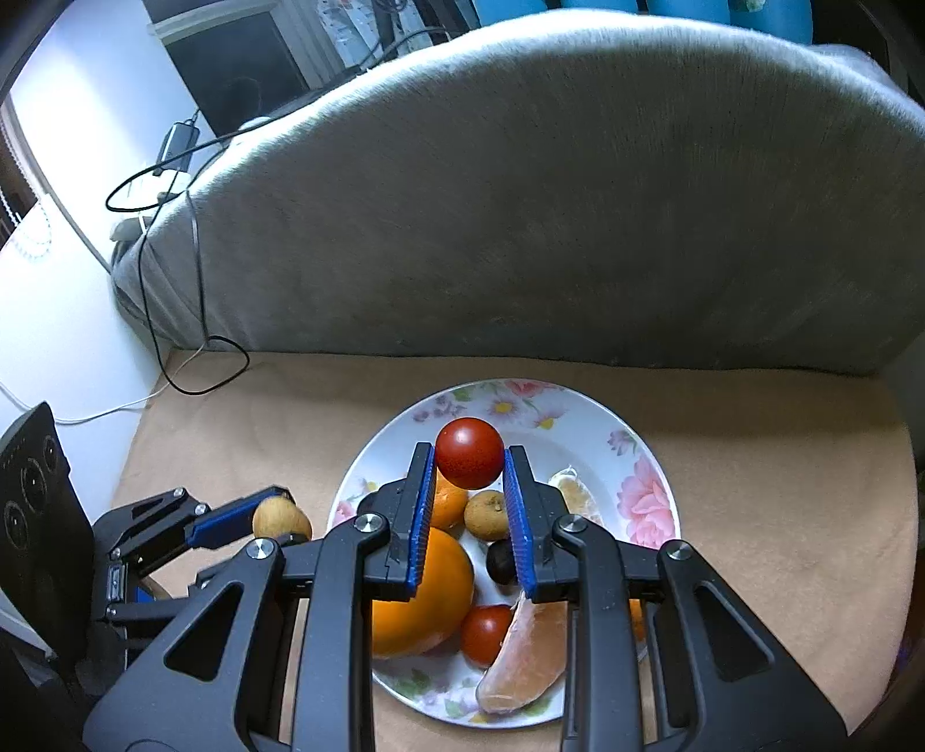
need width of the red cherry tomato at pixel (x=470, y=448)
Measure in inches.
0.9 inches.
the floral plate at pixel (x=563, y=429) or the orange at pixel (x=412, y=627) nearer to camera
The orange.
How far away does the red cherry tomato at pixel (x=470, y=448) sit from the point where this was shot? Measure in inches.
4.4 inches.
